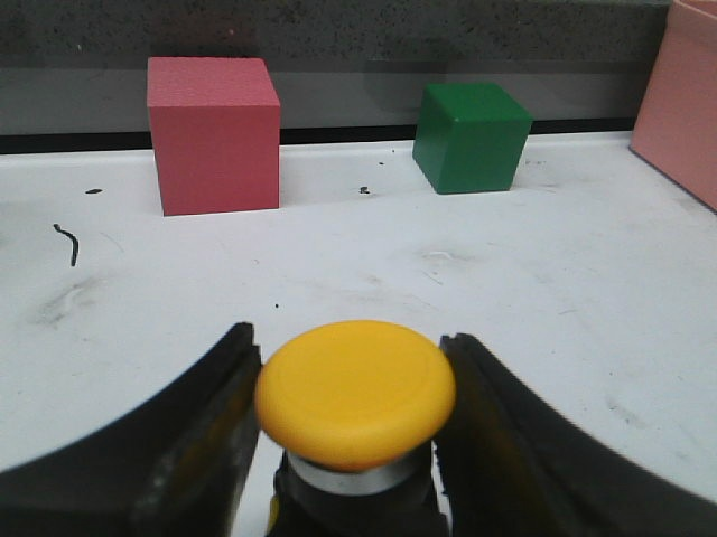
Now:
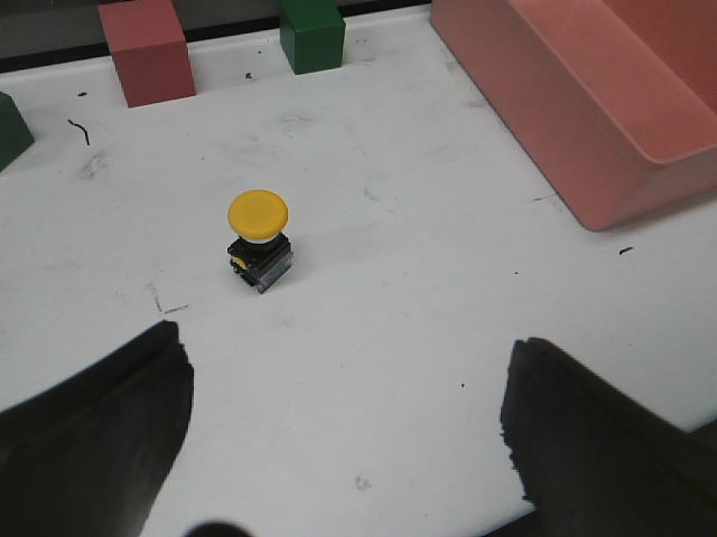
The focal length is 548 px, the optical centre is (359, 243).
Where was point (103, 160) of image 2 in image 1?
[89, 294]
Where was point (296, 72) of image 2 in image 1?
[440, 190]
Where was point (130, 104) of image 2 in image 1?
[167, 211]
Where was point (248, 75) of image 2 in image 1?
[363, 189]
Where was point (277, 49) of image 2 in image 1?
[408, 163]
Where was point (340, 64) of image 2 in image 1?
[508, 186]
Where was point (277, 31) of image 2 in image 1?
[408, 143]
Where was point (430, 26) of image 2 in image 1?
[633, 154]
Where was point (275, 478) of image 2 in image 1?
out of view
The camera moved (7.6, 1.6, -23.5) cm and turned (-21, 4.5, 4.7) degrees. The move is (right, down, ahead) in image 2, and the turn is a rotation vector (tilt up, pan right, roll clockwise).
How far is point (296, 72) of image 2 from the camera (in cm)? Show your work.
In image 1: (440, 190)
Lens distortion: small
Corrected for the turn = (440, 190) rotated by (21, -4.5, -4.7) degrees = (389, -35)
Disparity in y = -35 - 72 = -107 px
Pixels from centre = -35 - 243 = -278 px
Depth = (focal length * move down - pixels from centre * move ahead) / disparity = (548 * 1.6 - (-278) * (-23.5)) / (-107) = (876.8 - 6533) / (-107) = -5656.2 / (-107) = 52.9 cm
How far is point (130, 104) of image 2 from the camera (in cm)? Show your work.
In image 1: (167, 211)
Lens distortion: small
Corrected for the turn = (167, 211) rotated by (21, -4.5, -4.7) degrees = (85, 11)
Disparity in y = 11 - 104 = -93 px
Pixels from centre = 11 - 243 = -232 px
Depth = (focal length * move down - pixels from centre * move ahead) / disparity = (548 * 1.6 - (-232) * (-23.5)) / (-93) = (876.8 - 5452) / (-93) = -4575.2 / (-93) = 49.2 cm
